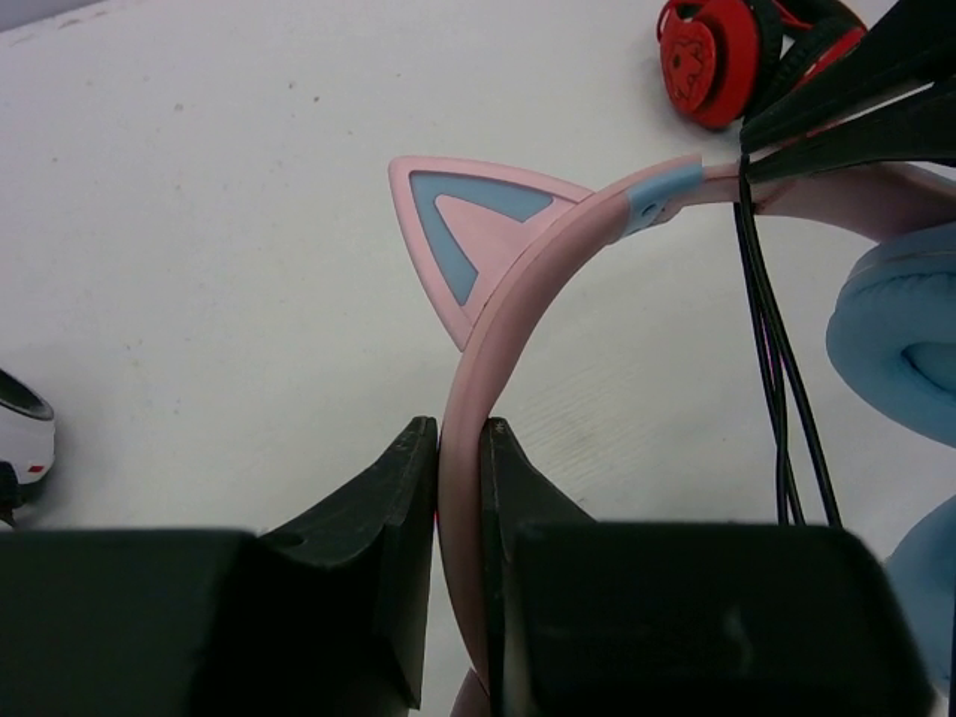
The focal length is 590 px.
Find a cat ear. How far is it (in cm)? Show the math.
Pixel: (469, 215)
Opposite edges: (393, 162), (514, 262)
Apparent size = sqrt((514 - 393)^2 + (262 - 162)^2) = 157 px
Physical size: about 4.0 cm
Depth = focal length * physical size / apparent size = 590 * 4.0 / 157 = 15.0 cm
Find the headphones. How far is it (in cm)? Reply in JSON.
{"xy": [725, 67], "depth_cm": 40.0}
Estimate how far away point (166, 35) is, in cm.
49.6
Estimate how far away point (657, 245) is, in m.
0.41
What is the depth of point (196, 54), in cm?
48.7
